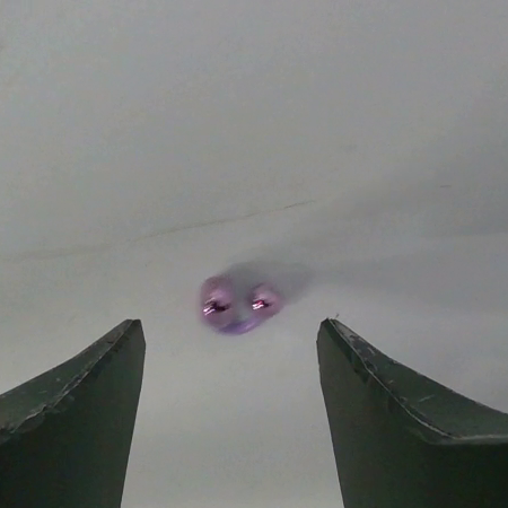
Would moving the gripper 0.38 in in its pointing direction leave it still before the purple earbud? Yes
